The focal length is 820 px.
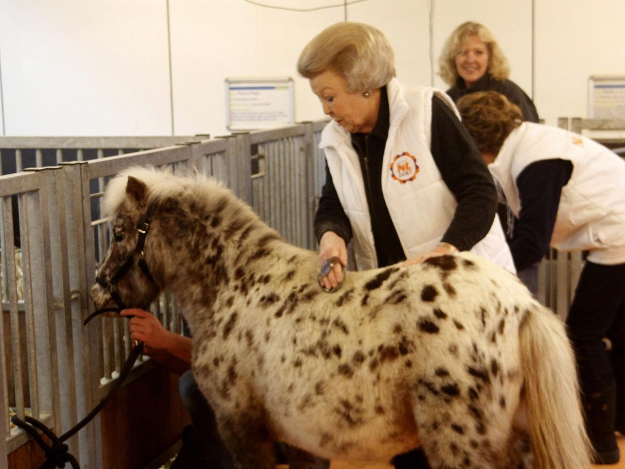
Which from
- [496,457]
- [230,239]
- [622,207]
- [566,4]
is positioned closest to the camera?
[496,457]

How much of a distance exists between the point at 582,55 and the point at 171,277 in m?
3.92

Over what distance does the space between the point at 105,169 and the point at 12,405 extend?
94cm

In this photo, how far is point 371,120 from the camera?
2.43 metres

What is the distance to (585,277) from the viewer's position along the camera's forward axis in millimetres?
3301

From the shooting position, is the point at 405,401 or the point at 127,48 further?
the point at 127,48

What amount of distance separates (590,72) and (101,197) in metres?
3.83

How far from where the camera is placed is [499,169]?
10.3 feet

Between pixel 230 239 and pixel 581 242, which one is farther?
pixel 581 242

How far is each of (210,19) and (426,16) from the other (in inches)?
61.5

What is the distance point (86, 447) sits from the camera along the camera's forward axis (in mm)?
2508

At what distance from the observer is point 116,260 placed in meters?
2.41

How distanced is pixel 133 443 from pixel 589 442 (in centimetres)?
152

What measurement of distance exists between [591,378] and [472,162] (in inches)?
59.4

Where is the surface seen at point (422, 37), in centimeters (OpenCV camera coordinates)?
(76, -136, 564)

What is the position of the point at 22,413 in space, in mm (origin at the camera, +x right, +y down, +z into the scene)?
(-802, 495, 2254)

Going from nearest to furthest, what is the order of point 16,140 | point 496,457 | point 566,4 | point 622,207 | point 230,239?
point 496,457
point 230,239
point 622,207
point 16,140
point 566,4

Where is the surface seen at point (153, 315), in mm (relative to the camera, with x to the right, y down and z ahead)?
(-516, 262, 2648)

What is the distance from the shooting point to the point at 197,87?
19.7 ft

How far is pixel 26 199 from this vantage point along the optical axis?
7.41ft

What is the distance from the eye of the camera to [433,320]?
76.5 inches

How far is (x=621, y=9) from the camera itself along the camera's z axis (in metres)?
5.32

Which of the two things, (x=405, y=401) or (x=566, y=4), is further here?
(x=566, y=4)
